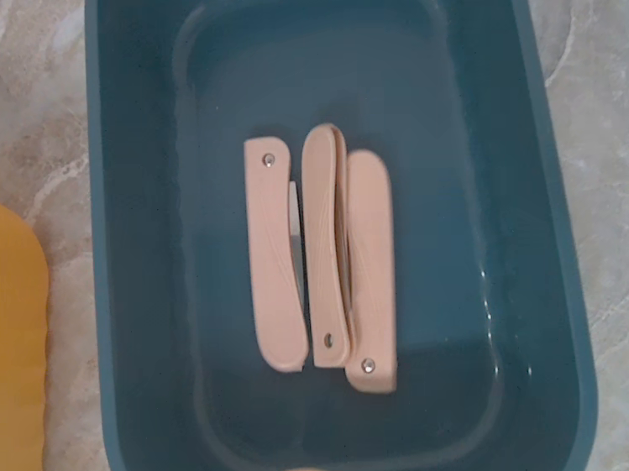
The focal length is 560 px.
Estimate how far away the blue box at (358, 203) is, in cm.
19.8
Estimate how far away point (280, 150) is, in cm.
26.2
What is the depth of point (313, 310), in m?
0.249
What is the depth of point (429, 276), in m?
0.254
